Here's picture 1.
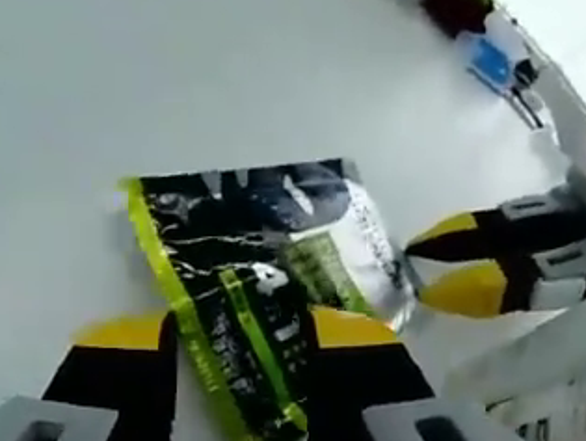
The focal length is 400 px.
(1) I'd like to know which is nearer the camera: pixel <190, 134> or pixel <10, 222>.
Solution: Pixel <10, 222>, it seems.
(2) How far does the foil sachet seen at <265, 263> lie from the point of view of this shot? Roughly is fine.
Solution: Close to 0.17 meters.
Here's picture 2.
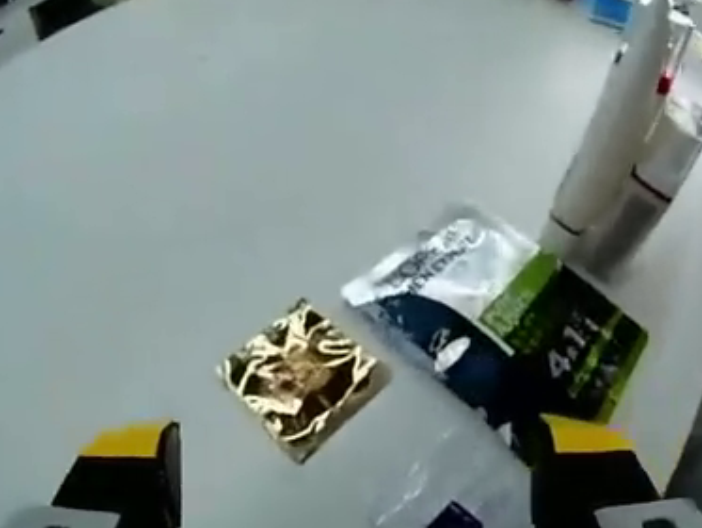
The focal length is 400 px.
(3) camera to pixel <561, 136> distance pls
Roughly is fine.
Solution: About 0.32 meters from the camera.
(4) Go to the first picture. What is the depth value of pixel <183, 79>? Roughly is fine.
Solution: About 0.21 meters.
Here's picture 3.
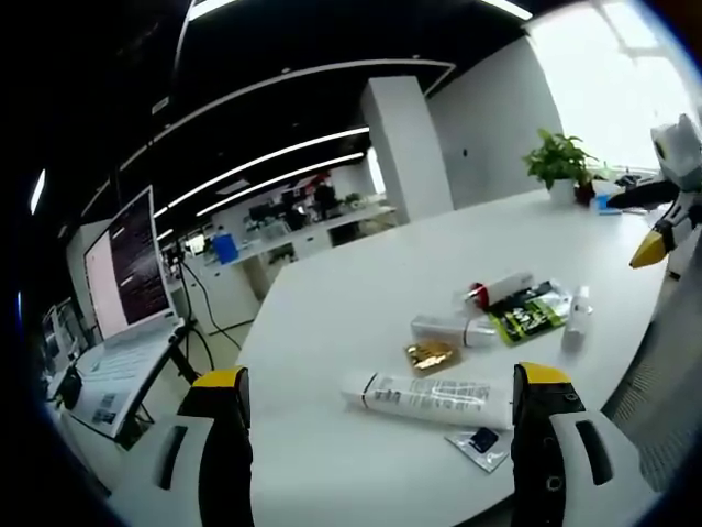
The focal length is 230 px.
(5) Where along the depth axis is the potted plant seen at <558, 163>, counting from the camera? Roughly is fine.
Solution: 0.61 meters from the camera.
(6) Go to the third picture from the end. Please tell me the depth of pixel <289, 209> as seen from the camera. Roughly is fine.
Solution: I'd estimate 0.20 meters.
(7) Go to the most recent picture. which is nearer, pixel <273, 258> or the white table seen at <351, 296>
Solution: The closer one is the white table seen at <351, 296>.
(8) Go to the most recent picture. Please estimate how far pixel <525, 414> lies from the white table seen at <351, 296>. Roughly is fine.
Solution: I get 0.50 meters.
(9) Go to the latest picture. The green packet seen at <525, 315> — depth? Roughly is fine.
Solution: 0.26 meters from the camera.
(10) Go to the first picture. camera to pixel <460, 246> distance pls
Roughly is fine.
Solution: Roughly 0.24 meters from the viewpoint.
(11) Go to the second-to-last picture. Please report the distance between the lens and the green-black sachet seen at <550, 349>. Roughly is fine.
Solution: Around 0.20 meters.
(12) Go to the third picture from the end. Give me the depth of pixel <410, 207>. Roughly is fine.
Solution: I'd estimate 0.28 meters.
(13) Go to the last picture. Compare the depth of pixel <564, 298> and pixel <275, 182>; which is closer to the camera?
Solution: Pixel <564, 298> is nearer the lens.
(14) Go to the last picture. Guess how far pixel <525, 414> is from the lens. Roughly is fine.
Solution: Estimated at 0.05 meters.
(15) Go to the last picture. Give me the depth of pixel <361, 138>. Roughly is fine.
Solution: Somewhere near 4.53 meters.
